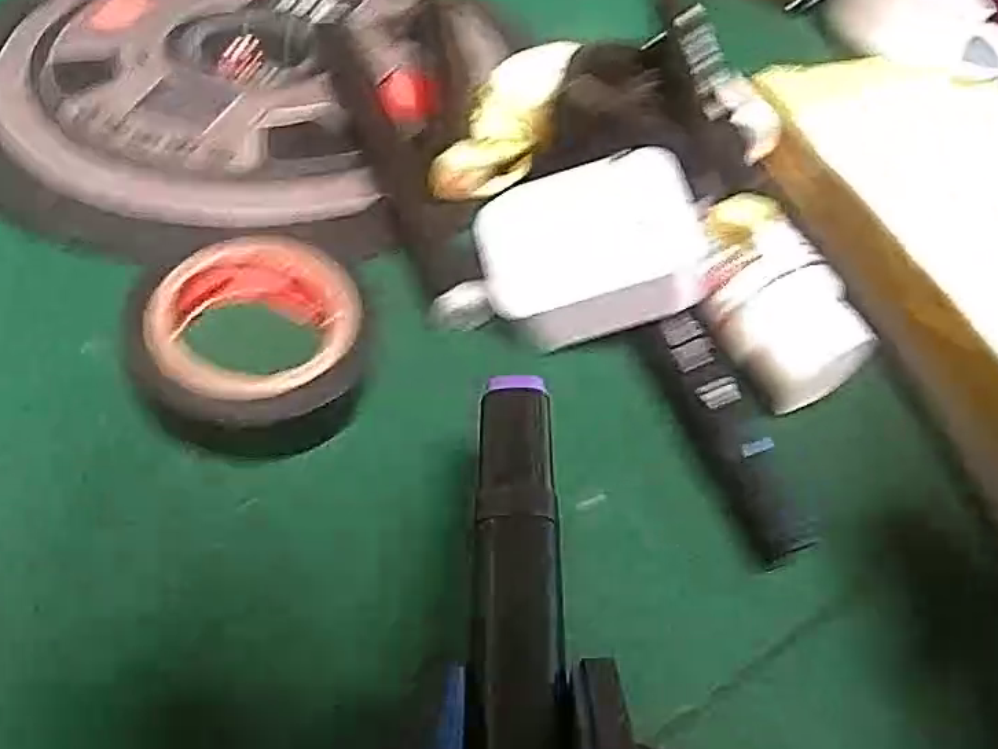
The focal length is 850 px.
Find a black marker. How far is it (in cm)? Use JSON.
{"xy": [679, 352], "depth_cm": 21.6}
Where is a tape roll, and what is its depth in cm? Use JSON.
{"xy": [213, 408], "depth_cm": 17.5}
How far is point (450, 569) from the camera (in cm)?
18.3
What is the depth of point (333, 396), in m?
0.182
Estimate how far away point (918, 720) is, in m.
0.194
